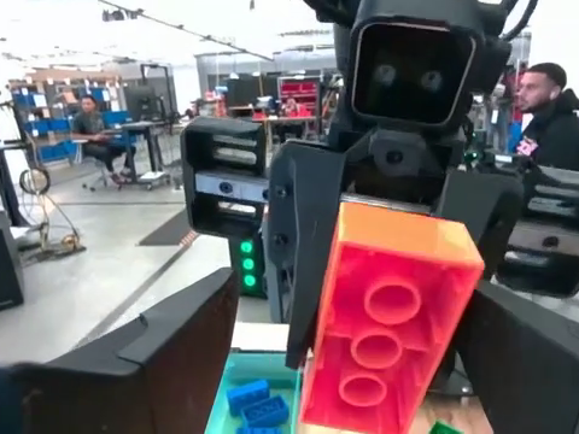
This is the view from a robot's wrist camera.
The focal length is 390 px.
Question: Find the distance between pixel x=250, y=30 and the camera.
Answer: From the lens, pixel x=250, y=30 is about 5.18 m away.

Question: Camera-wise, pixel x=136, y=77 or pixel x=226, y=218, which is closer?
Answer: Of pixel x=136, y=77 and pixel x=226, y=218, the camera is closer to pixel x=226, y=218.

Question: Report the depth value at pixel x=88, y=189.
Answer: Pixel x=88, y=189 is at a depth of 5.77 m.

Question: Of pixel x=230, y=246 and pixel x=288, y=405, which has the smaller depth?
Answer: Of pixel x=288, y=405 and pixel x=230, y=246, the one nearer the lens is pixel x=288, y=405.

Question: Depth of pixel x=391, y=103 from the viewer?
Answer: The distance from the camera to pixel x=391, y=103 is 0.16 m.

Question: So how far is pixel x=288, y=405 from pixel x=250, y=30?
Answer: The straight-line distance between pixel x=288, y=405 and pixel x=250, y=30 is 5.38 m.

